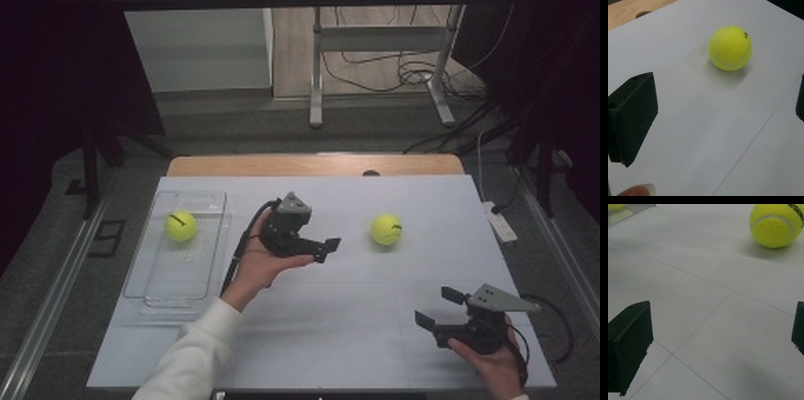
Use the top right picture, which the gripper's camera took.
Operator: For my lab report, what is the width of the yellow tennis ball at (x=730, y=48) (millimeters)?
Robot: Around 61 mm across.
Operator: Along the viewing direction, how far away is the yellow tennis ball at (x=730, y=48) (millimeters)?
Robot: Roughly 242 mm.
